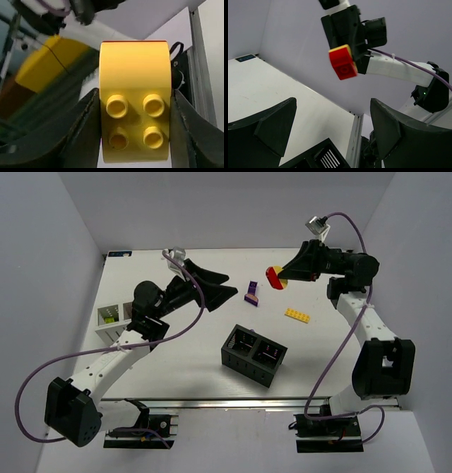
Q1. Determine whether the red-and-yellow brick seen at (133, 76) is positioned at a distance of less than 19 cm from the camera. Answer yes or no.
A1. Yes.

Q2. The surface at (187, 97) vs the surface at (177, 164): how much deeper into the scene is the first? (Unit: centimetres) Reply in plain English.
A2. The depth gap between the surface at (177, 164) and the farther surface at (187, 97) is 61 cm.

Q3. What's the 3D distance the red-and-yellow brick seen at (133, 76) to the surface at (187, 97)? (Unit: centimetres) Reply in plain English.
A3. Taking depth into account, the red-and-yellow brick seen at (133, 76) and the surface at (187, 97) are 61 cm apart.

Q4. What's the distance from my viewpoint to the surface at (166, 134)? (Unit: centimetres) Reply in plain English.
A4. From where the picture was taken, the surface at (166, 134) is about 13 cm away.

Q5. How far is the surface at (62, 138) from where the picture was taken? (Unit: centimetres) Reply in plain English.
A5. The distance from the camera to the surface at (62, 138) is 9 cm.

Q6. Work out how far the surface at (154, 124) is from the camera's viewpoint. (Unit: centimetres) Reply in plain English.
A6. The picture puts the surface at (154, 124) at a depth of 13 cm.

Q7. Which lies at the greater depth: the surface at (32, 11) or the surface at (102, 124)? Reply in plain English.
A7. Comparing the surface at (32, 11) with the surface at (102, 124), the object at greater depth is the surface at (32, 11).

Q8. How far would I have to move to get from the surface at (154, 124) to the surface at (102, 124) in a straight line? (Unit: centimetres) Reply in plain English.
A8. distance from the surface at (154, 124) to the surface at (102, 124) is roughly 2 cm

